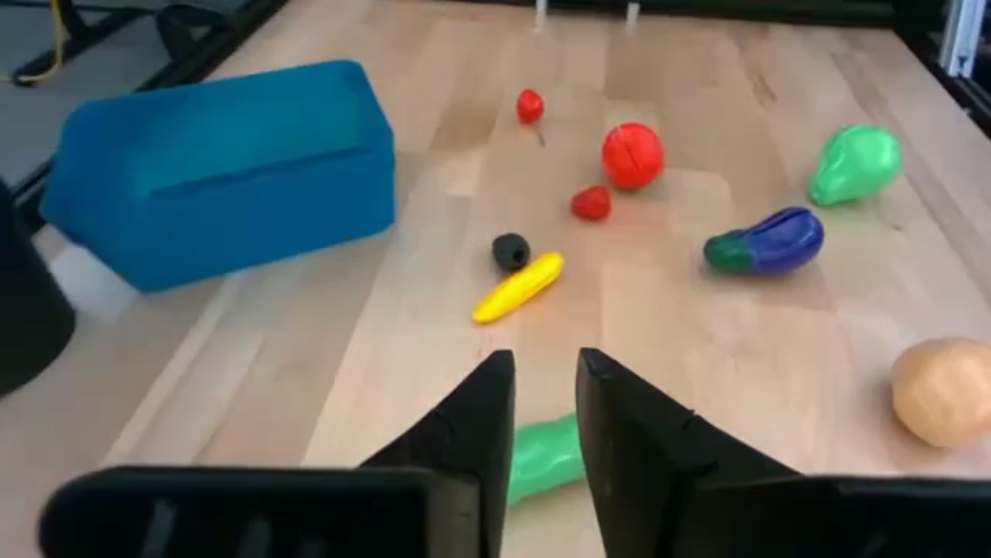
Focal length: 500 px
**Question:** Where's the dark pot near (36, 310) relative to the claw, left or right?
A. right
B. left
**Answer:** B

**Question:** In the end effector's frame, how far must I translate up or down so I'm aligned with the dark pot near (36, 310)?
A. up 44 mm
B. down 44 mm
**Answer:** B

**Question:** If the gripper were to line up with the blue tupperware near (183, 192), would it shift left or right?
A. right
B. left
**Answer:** B

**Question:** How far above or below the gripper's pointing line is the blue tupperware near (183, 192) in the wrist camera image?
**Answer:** Up 10 mm

